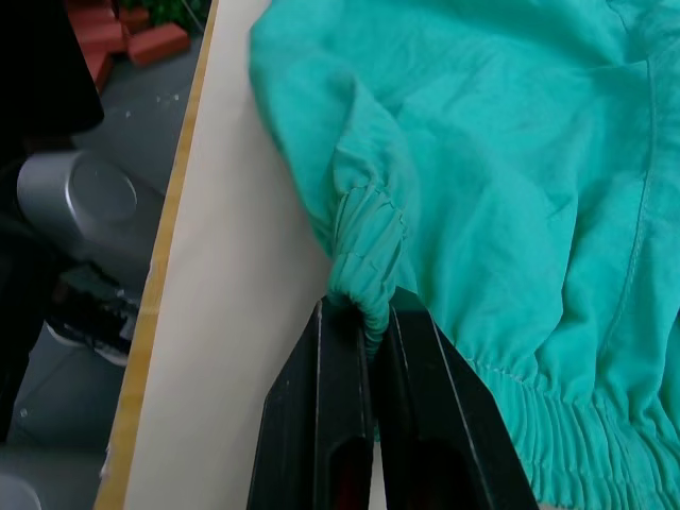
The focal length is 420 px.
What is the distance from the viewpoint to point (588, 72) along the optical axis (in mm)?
186

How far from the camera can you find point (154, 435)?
0.131 m

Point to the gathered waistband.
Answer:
(366, 272)

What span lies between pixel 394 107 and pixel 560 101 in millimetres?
75

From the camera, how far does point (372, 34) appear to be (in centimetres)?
18.3

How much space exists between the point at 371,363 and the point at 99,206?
13.35 inches

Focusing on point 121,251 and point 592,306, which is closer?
point 592,306

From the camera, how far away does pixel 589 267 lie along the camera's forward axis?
0.398ft

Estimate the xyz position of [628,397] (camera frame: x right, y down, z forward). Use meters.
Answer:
(0.076, 0.038, 0.107)

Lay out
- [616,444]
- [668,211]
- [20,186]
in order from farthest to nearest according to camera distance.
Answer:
1. [20,186]
2. [668,211]
3. [616,444]

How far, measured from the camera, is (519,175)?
0.134 m

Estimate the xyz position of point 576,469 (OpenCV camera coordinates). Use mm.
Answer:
(52, 48, 90)

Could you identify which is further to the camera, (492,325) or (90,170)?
(90,170)

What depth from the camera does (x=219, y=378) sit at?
142 mm

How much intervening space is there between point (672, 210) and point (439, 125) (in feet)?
0.265

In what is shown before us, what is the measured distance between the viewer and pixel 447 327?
0.103m

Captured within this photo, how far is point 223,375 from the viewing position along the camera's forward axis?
142 millimetres

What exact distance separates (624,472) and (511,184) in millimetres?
79
